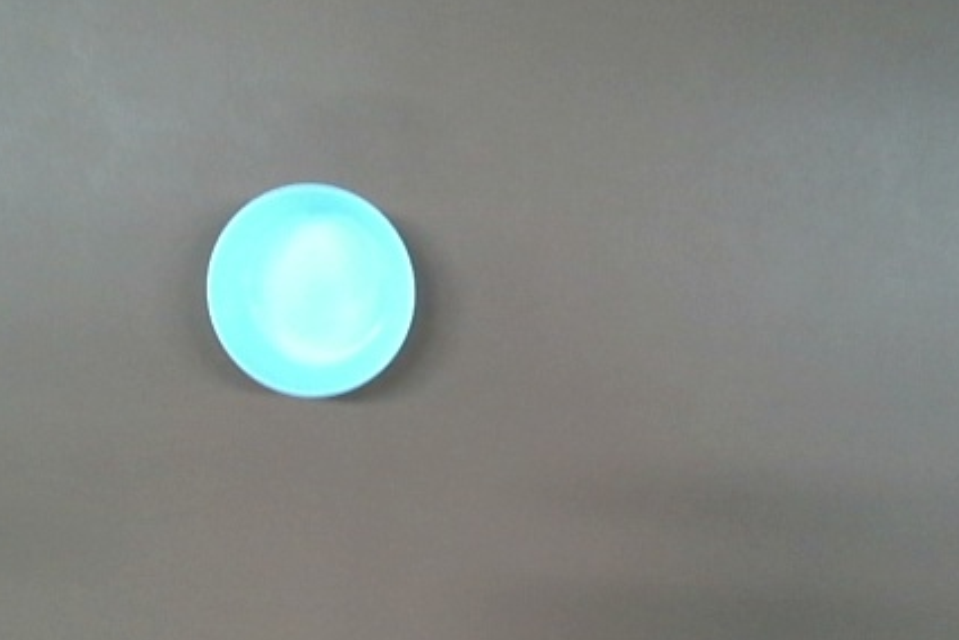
Quick one: is the sky blue bowl under 30 centimeters wide?
Answer:
Yes.
